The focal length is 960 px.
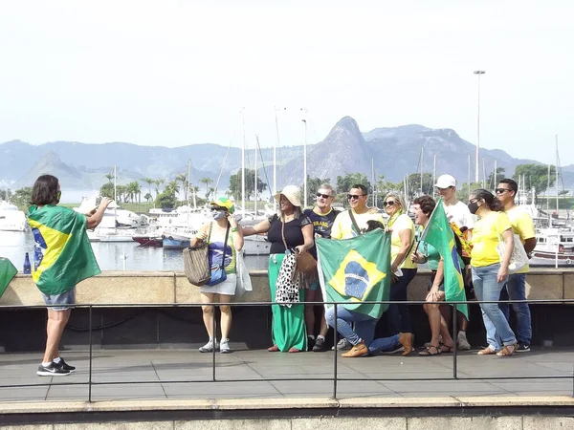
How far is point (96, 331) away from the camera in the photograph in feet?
36.1

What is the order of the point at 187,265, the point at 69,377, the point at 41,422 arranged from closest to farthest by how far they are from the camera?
1. the point at 41,422
2. the point at 69,377
3. the point at 187,265

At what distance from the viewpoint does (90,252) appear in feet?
29.4

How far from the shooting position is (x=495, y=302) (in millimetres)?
8398

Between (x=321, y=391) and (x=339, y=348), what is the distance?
2.75 metres

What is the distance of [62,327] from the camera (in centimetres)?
884

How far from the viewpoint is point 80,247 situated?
895 cm

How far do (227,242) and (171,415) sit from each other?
350 centimetres

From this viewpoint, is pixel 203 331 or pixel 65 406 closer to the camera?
pixel 65 406

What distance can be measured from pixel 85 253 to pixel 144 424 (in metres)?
2.16

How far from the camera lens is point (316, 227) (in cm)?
1108

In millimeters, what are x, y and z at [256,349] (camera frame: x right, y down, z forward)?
(-346, 1542, 11047)

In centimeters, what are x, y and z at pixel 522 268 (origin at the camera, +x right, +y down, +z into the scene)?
(255, 58, 1041)

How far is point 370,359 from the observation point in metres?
10.1

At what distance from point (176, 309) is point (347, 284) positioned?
2.29 m

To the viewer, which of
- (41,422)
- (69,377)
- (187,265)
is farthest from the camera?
(187,265)

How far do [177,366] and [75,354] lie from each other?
1.52 metres

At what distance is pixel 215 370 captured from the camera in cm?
919

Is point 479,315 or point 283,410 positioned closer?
point 283,410

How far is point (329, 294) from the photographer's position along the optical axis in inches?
401

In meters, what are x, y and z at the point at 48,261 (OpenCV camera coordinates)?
(-2.19, 0.43, 8.83)

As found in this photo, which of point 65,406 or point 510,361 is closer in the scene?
point 65,406

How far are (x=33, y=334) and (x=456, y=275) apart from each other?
477 centimetres
